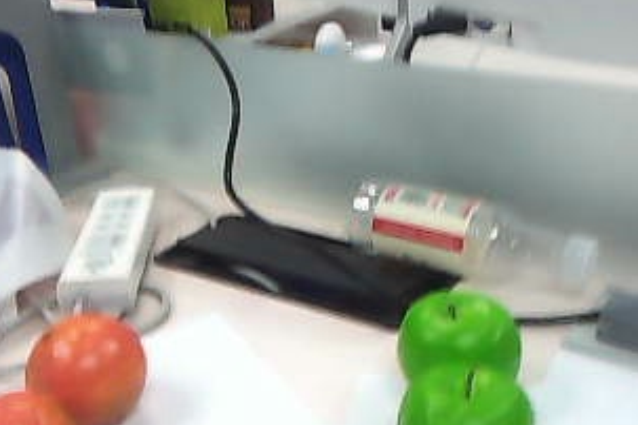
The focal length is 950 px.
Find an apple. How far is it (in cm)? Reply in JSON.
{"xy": [468, 419], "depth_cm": 52.9}
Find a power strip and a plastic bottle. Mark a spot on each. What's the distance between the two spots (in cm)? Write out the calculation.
Power strip: pixel (108, 257), depth ≈ 79.1 cm
Plastic bottle: pixel (468, 236), depth ≈ 76.2 cm
Gap across the image ≈ 29.4 cm
Depth gap = 79.1 - 76.2 = 2.9 cm
Distance = sqrt(gap across the image^2 + depth gap^2) = sqrt(29.4^2 + 2.9^2) = 29.5 cm
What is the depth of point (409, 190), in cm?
81.1
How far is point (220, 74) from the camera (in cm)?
93.4
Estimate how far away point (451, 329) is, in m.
0.60
